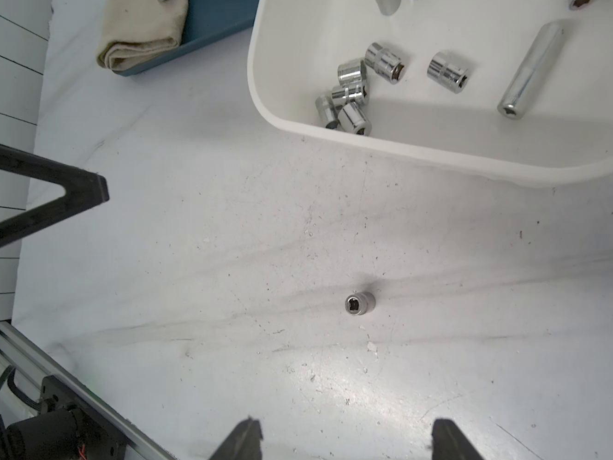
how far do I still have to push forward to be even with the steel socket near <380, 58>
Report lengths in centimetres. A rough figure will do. 21 cm.
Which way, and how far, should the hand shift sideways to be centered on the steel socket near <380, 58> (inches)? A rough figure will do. Right by 1 in.
